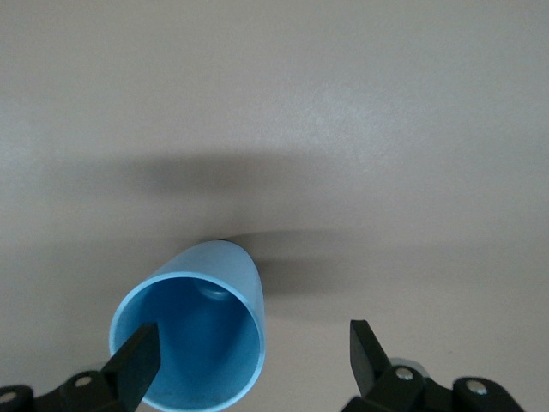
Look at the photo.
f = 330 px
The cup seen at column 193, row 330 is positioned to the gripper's left.
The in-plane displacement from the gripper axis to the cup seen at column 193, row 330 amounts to 47 mm to the left and 34 mm down.
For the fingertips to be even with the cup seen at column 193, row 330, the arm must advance 66 mm.
